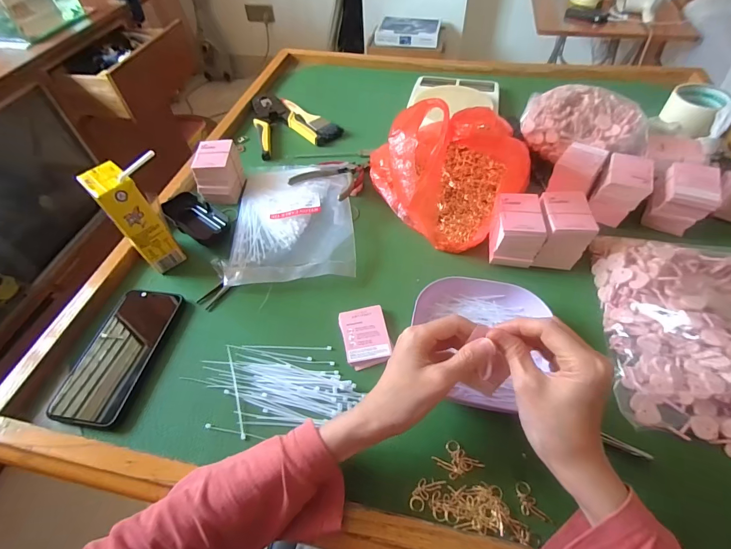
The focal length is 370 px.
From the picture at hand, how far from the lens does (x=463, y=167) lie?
563mm

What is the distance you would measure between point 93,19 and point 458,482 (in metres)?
1.483

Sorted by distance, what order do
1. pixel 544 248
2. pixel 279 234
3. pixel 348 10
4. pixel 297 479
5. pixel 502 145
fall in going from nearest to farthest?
pixel 297 479 < pixel 502 145 < pixel 544 248 < pixel 279 234 < pixel 348 10

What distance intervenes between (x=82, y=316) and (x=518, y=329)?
463 mm

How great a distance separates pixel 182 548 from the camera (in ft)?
0.830

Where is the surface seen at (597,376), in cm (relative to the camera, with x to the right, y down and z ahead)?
(15.2, 6.7, 24.3)

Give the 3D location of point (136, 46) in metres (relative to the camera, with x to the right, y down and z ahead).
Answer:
(-0.668, -0.665, 1.081)

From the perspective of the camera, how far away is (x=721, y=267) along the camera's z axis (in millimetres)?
402

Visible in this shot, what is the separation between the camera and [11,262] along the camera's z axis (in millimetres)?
1127

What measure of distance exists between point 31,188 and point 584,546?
154.9cm

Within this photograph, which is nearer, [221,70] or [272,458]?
[272,458]

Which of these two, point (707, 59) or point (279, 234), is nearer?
point (279, 234)

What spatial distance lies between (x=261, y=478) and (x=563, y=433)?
214 millimetres

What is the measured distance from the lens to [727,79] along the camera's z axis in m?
1.160

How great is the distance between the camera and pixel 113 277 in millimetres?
464

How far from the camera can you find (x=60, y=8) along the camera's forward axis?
108.1 centimetres

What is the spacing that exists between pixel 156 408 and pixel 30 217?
3.958ft

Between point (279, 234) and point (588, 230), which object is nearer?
point (588, 230)

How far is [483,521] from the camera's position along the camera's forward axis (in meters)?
0.300

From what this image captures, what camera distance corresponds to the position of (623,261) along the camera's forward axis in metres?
0.413

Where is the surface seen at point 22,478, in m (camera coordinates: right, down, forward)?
(-0.902, 0.537, 0.974)

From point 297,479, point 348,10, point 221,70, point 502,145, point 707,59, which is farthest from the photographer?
point 221,70

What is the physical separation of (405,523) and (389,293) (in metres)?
0.255
